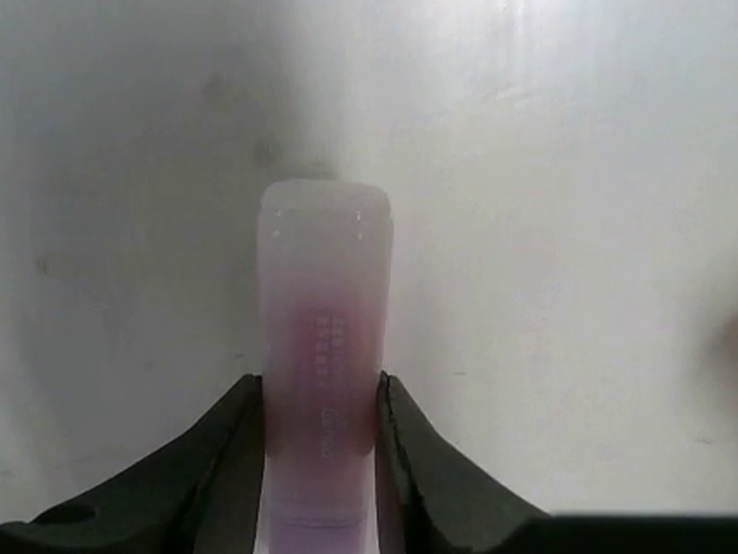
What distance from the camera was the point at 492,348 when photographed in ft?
0.553

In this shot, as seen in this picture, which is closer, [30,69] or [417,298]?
[30,69]

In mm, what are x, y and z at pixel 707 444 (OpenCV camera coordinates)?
(95, 47, 187)

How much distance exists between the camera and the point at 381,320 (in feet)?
0.445

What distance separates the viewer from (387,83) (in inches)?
5.48

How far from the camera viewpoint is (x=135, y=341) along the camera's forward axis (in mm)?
160

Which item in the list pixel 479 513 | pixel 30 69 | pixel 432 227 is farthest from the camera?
pixel 432 227

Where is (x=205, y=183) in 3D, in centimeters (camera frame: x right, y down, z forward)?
(-3.5, -2.0, 14.5)

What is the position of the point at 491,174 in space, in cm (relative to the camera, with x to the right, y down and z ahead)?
(2.7, -2.2, 14.9)

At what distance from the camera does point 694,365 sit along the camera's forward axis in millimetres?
175

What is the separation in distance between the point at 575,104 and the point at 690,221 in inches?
1.62

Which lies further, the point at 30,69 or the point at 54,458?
the point at 54,458

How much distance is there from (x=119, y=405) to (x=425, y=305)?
8.1 centimetres

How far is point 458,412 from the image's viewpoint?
17.6 cm

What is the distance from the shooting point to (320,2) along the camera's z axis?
132 millimetres

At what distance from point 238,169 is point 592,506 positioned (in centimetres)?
13.9

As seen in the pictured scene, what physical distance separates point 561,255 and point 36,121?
118 millimetres

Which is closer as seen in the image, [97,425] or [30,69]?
[30,69]

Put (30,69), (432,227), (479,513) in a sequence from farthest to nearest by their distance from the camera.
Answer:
(432,227) > (30,69) > (479,513)

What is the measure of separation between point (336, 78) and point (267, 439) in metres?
0.077

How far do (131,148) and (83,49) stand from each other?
0.068 ft

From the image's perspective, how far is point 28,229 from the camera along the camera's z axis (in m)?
0.146

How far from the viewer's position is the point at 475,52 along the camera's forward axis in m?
0.138
